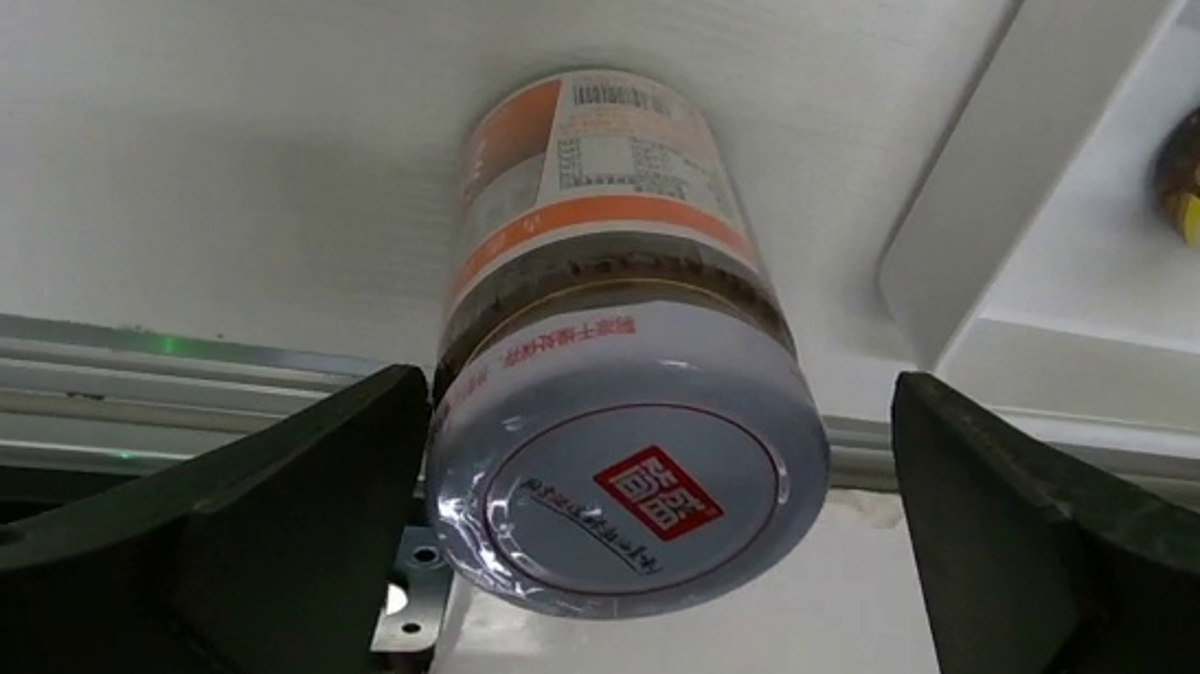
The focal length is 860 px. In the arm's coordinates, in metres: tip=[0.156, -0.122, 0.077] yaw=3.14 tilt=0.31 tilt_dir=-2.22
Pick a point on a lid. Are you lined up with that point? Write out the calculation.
Lid: pixel (630, 453)
Spot straight below the gripper: (654, 388)
Error right in the image ≈ -0.007 m
Error up in the image ≈ 0.012 m (measured parallel to the ground, though from here the point appears below the landing spot)
Image right, in the arm's axes = (cos(yaw), sin(yaw)) = (cos(3.14), sin(3.14)) = (-1.000, 0.002)
Image up, in the arm's axes = (-sin(yaw), cos(yaw)) = (-0.002, -1.000)
Move = error right × image right + error up × image up = -0.007 × (-1.000, 0.002) + 0.012 × (-0.002, -1.000) = (0.007, -0.012) m
Goal = tip + move = (0.156, -0.122) + (0.007, -0.012) = (0.163, -0.134) m
Distance to move = √(0.007² + (-0.012)²) = 0.014 m
Lined up (within 0.02 m)? 0.014 < 0.02, so yes
